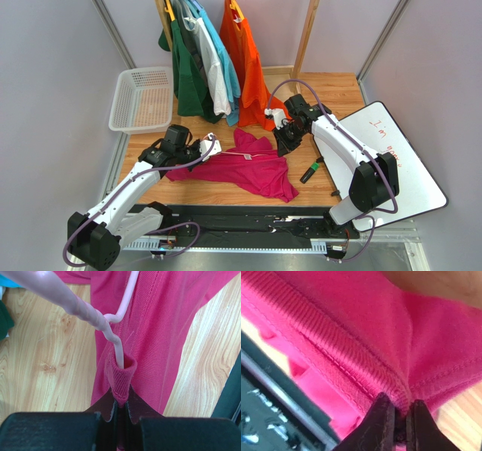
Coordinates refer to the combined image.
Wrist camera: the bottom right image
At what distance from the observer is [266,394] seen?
0.356 m

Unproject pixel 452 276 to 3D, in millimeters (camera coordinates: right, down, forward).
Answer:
(57, -53, 235)

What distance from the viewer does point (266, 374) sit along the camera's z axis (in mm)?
350

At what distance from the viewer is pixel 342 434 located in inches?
13.56

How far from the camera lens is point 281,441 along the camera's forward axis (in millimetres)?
372

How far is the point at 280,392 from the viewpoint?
0.352 m

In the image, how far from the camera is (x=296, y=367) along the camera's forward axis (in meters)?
0.320

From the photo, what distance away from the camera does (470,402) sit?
27.2 centimetres

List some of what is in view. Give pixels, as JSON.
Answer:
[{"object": "t-shirt", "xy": [324, 299]}]

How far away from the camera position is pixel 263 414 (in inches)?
14.33
